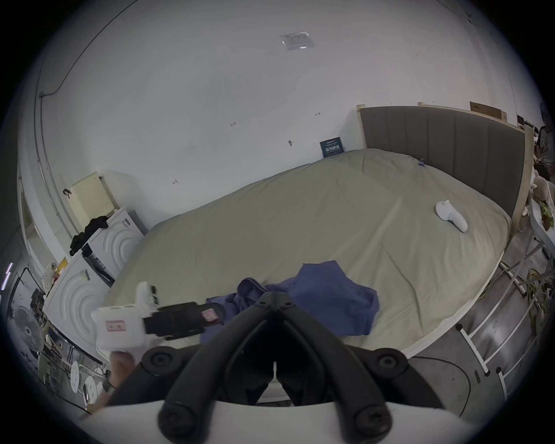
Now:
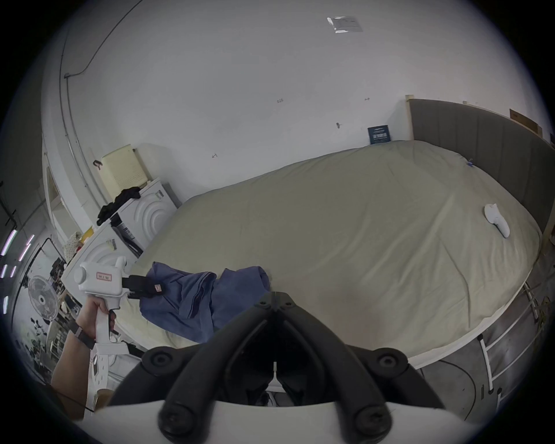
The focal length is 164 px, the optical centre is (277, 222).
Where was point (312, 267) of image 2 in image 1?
hidden
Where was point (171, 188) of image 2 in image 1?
[137, 215]
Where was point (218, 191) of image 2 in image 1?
[181, 216]
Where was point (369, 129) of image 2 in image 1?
[322, 143]
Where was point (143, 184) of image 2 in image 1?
[110, 213]
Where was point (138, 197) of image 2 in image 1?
[106, 226]
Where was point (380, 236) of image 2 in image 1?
[319, 251]
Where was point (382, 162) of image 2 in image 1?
[331, 175]
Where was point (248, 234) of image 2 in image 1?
[202, 259]
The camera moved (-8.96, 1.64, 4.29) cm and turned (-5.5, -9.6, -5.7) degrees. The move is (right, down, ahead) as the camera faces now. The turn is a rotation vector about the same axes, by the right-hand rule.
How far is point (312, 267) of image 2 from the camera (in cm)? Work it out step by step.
In image 1: hidden, so can't triangulate
Depth ≈ 39.1 cm
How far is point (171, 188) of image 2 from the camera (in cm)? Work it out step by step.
In image 1: (137, 215)
Lens distortion: too large to triangulate
Depth ≈ 144.4 cm
